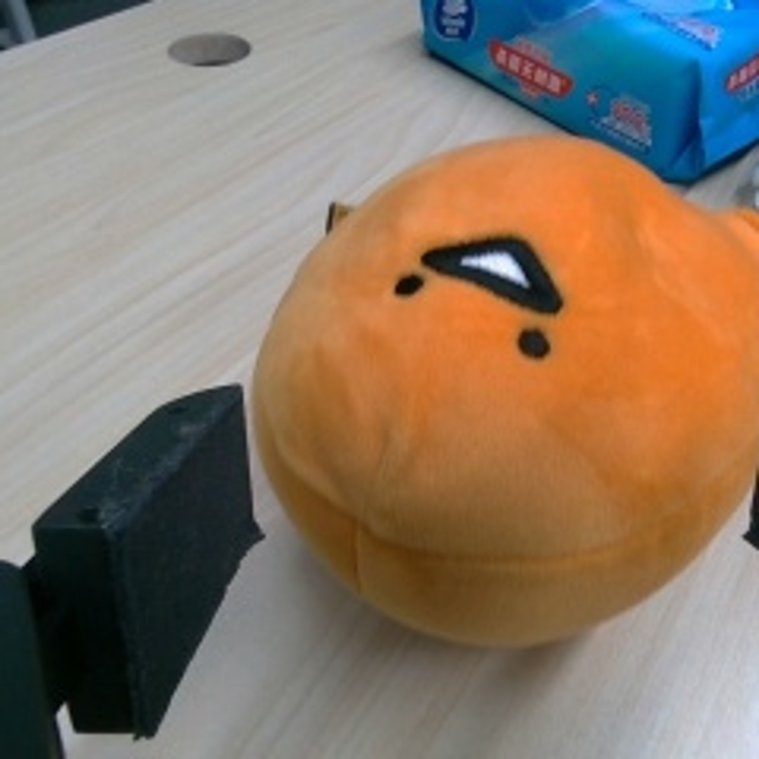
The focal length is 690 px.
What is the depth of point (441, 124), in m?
0.375
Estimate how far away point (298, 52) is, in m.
0.422
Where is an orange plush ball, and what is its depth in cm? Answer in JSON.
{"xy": [517, 387], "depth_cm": 12.0}
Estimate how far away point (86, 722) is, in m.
0.069
